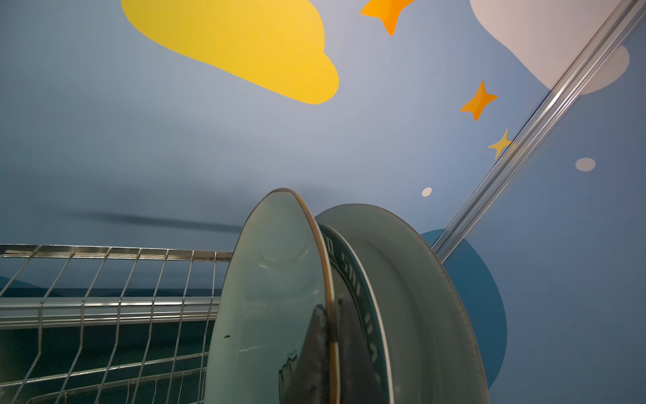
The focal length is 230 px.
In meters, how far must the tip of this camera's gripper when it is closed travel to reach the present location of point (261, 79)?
0.299

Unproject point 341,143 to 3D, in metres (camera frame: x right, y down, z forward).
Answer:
(0.033, -0.074, 0.397)

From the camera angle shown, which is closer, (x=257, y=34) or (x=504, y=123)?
(x=257, y=34)

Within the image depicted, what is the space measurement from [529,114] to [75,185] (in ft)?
2.653

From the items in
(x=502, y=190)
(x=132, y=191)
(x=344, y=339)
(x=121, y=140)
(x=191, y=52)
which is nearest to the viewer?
(x=344, y=339)

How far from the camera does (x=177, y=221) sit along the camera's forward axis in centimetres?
38.7

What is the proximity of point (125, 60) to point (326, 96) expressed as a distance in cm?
24.9

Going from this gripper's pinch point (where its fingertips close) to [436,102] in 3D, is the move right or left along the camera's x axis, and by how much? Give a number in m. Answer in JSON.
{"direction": "right", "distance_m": 0.202}

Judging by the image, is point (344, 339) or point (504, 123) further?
point (504, 123)

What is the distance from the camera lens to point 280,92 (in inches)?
12.78

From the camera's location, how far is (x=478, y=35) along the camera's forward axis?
0.351m

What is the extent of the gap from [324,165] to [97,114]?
31.5 cm

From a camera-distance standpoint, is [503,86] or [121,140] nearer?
[121,140]

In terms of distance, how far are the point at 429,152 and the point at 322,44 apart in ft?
0.952

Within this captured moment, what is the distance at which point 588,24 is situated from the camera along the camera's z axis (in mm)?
395

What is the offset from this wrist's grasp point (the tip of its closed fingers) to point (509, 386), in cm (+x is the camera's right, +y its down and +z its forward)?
(37.6, 32.1, 36.3)

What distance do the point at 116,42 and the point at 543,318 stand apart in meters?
0.778

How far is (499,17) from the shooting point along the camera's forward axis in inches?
13.53

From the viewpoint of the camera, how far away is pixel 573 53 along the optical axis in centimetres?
42.0

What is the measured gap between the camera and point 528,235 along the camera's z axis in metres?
0.477

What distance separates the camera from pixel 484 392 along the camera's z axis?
0.112m

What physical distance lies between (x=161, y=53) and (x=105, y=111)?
0.102 metres

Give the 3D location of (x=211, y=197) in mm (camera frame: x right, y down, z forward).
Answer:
(-187, 12, 381)

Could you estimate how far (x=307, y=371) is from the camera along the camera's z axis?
6.1 centimetres

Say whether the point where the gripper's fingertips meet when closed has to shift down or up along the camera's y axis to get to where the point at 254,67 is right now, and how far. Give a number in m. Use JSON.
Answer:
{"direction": "up", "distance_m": 0.201}

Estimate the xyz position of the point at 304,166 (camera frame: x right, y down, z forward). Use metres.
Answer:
(-0.032, -0.038, 0.400)

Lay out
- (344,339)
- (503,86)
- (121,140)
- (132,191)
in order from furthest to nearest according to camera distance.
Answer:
(503,86), (132,191), (121,140), (344,339)
